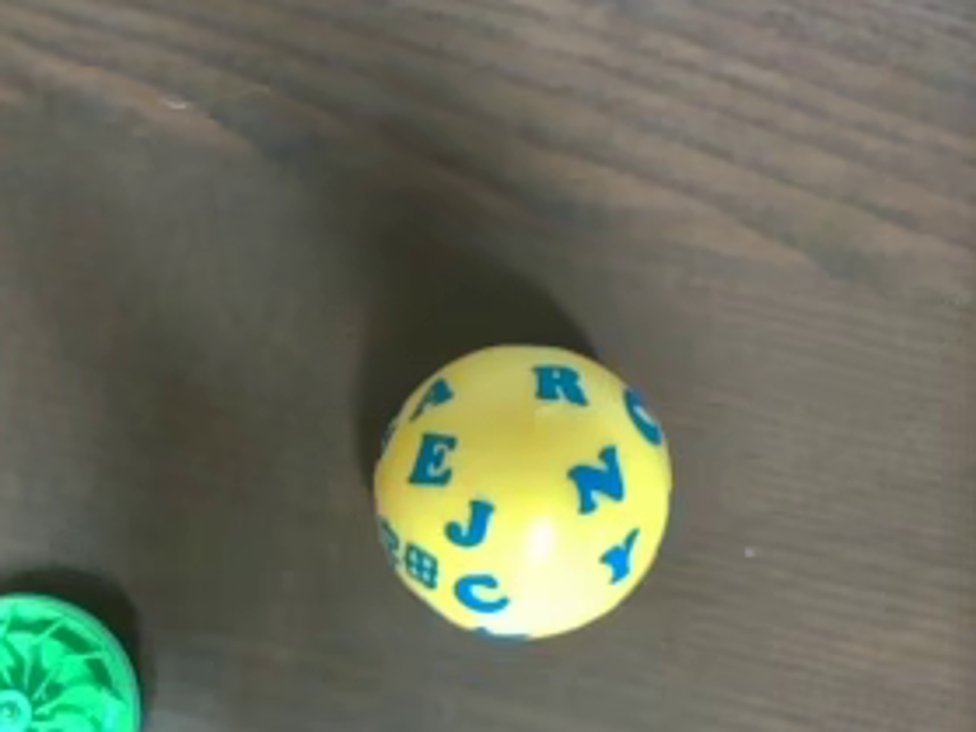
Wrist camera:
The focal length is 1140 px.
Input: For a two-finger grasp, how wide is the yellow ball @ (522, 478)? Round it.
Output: roughly 6 centimetres
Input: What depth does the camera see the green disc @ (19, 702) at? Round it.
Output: roughly 25 centimetres
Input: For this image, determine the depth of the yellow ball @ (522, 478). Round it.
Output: roughly 23 centimetres
